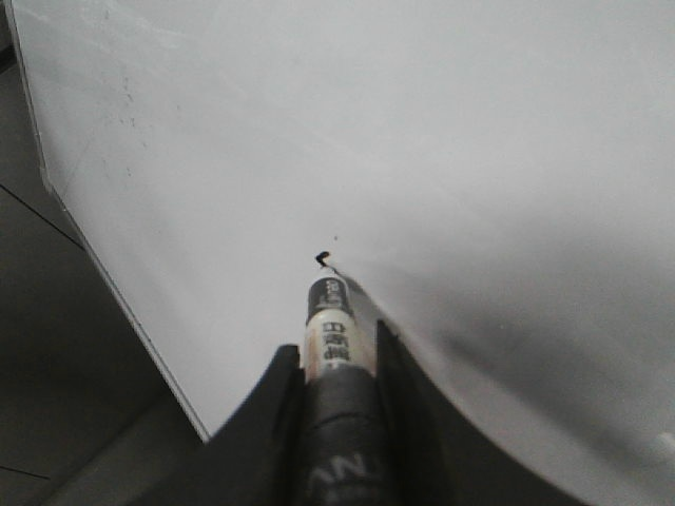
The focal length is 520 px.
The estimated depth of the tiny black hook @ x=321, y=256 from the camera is 21.8cm.
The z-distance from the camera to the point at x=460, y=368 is 17.4cm.
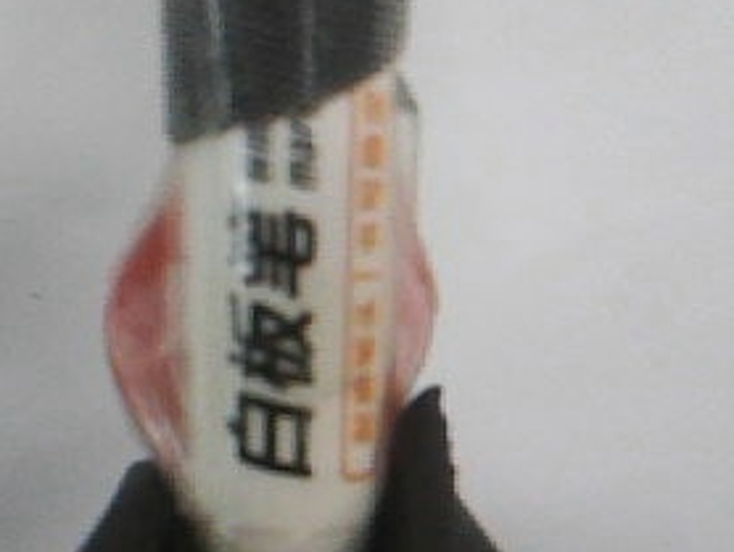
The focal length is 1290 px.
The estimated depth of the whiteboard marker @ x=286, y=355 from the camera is 9.5cm.
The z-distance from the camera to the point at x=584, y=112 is 20.2cm.
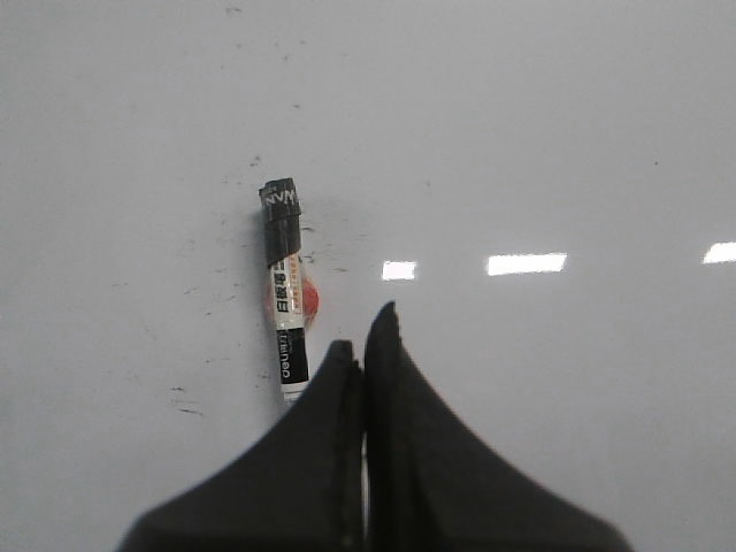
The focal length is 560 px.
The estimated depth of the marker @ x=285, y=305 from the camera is 29.7cm.
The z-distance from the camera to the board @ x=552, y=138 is 34.0cm.
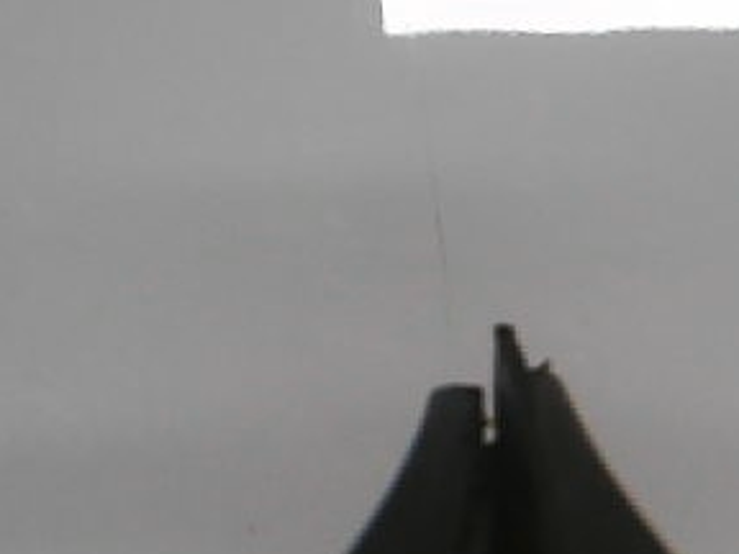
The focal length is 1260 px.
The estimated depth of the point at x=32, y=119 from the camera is 31.7cm.
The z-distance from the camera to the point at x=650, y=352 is 30.9cm.
